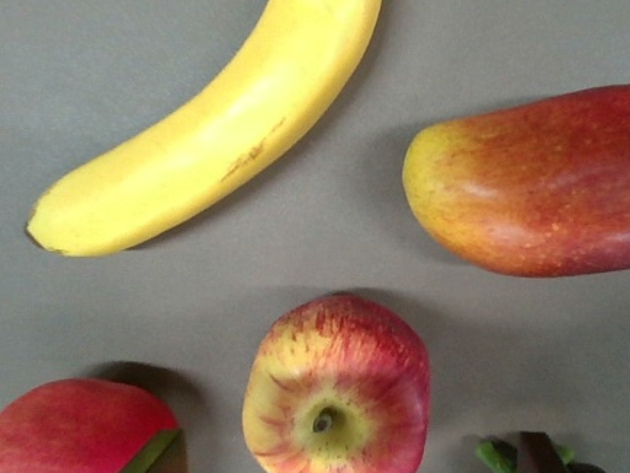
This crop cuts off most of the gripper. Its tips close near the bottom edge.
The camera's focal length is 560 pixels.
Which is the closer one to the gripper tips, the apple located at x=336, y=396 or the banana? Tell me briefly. Pretty sure it's the apple.
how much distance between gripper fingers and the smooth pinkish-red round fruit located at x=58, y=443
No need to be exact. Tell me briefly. My estimate: 114 mm.
